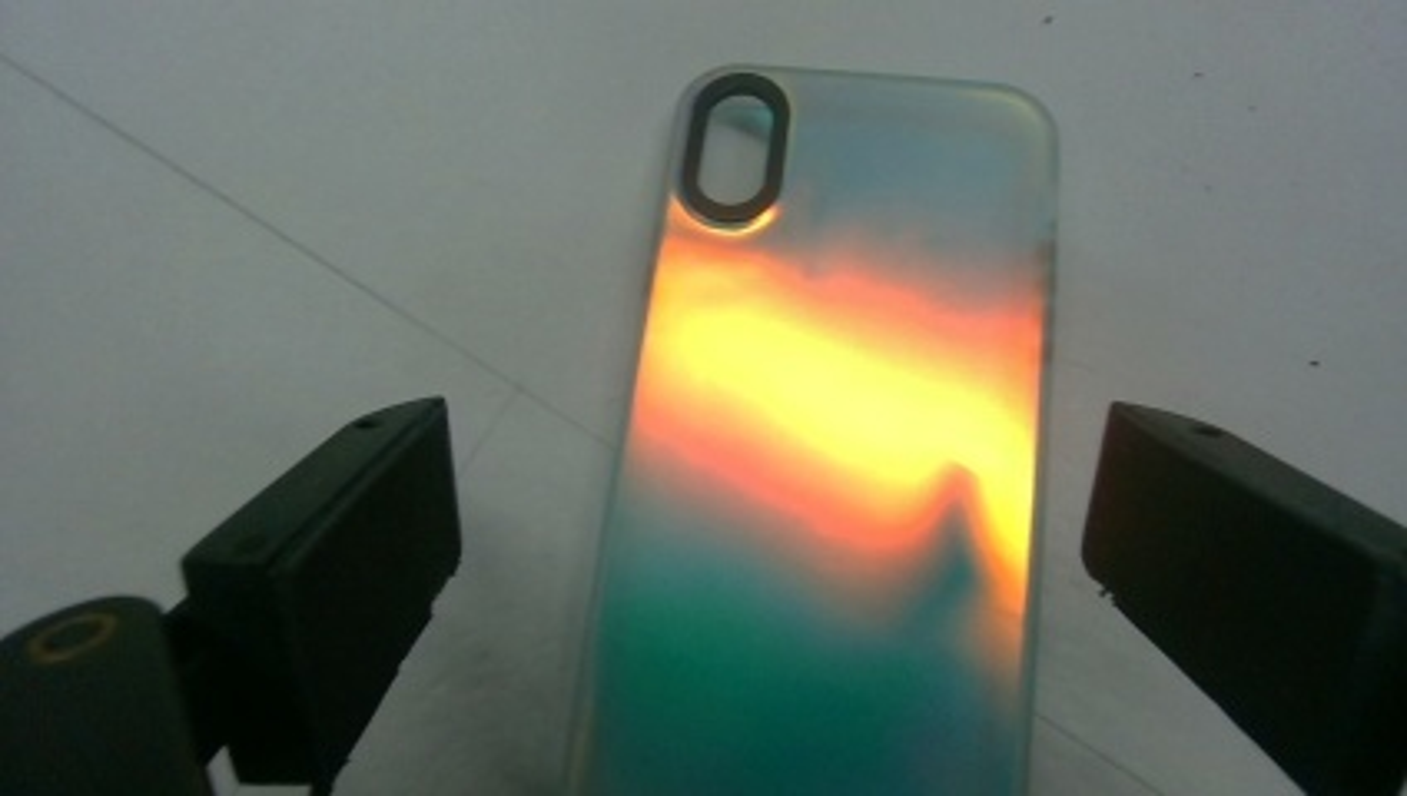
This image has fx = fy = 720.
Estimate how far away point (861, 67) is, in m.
0.155
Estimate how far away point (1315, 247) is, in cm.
14.1
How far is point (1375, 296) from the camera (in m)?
0.138
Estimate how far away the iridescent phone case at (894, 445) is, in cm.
13.3
